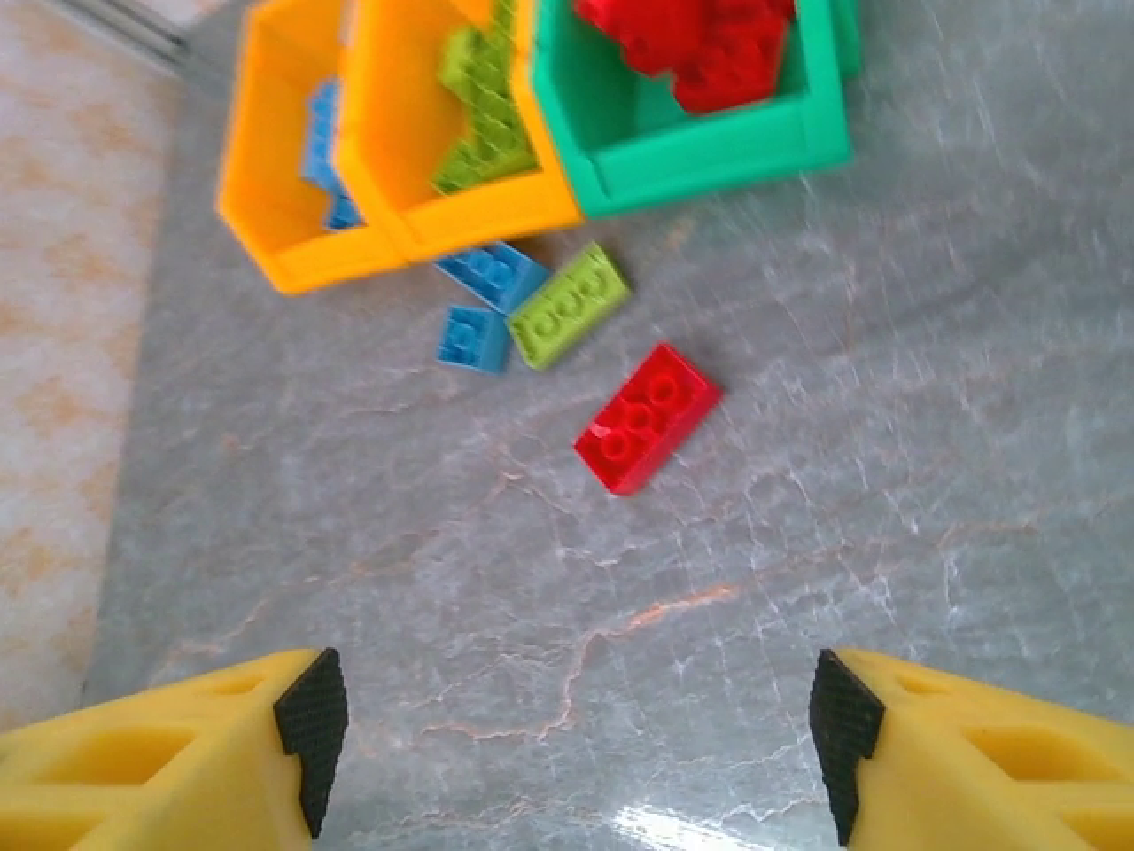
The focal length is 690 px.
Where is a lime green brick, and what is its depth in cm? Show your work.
Location: (589, 291)
Opposite edges: (520, 349), (614, 266)
Size in the image = sqrt((614 - 520)^2 + (349 - 266)^2) = 125 px
Physical size ≈ 6.5 cm
Distance from the camera = focal length * physical size / size in the image = 690 * 6.5 / 125 = 35.9 cm
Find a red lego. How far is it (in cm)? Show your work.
Location: (667, 398)
Opposite edges: (598, 476), (693, 367)
Size in the image = sqrt((693 - 598)^2 + (476 - 367)^2) = 145 px
Physical size ≈ 6.5 cm
Distance from the camera = focal length * physical size / size in the image = 690 * 6.5 / 145 = 30.9 cm
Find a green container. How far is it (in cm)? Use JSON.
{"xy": [631, 149], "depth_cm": 29.8}
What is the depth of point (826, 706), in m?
0.089
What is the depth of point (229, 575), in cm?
49.1
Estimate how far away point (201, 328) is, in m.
0.572
